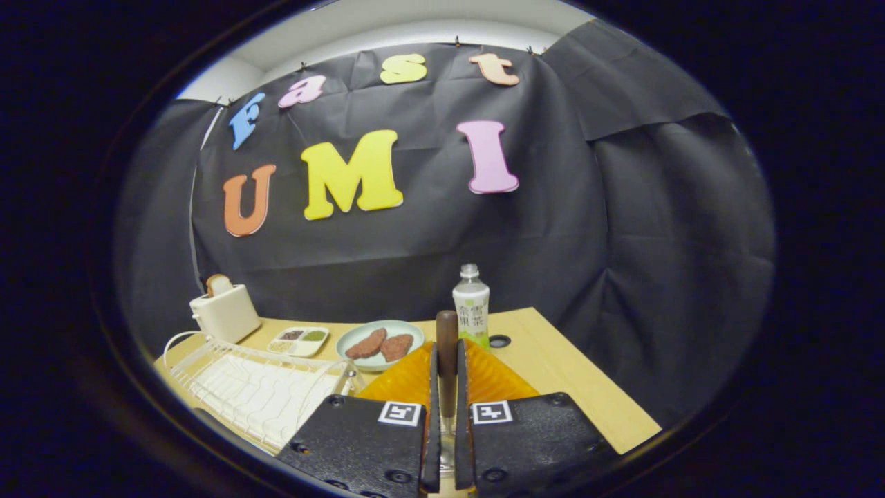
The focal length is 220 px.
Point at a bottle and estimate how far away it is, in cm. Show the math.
Position in the image: (471, 305)
Edges: (455, 306), (488, 307)
Apparent span = sqrt((488 - 455)**2 + (307 - 306)**2) = 33 px
Actual span ~ 5.2 cm
Depth = focal length * actual span / apparent span = 220 * 5.2 / 33 = 34.7 cm
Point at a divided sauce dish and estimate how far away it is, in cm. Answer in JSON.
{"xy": [298, 340], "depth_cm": 46.7}
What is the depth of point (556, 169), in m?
0.62
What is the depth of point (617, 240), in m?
0.58
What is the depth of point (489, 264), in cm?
67.5
